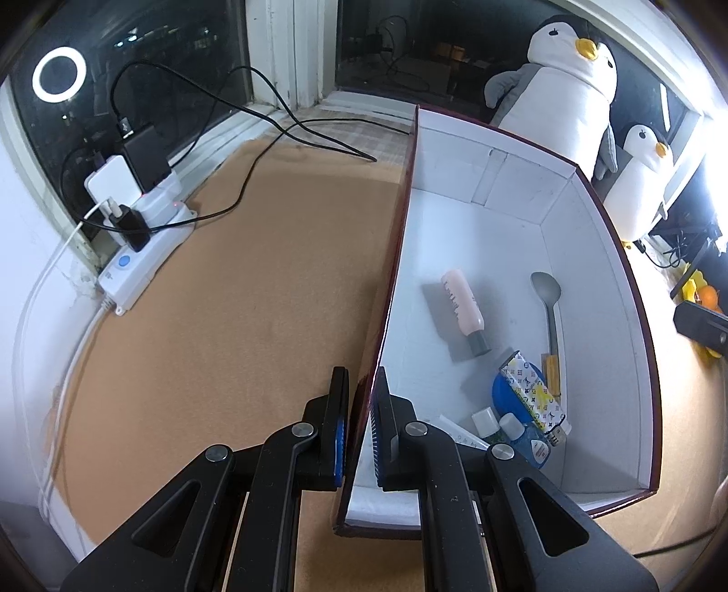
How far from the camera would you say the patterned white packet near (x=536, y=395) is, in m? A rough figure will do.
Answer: ~0.16 m.
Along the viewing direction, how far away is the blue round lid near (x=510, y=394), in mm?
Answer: ~176 mm.
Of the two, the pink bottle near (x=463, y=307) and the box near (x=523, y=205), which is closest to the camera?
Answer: The pink bottle.
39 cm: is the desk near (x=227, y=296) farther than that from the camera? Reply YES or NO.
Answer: NO.
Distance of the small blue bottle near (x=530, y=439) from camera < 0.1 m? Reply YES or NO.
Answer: NO.
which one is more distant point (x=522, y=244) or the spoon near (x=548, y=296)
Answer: Point (x=522, y=244).
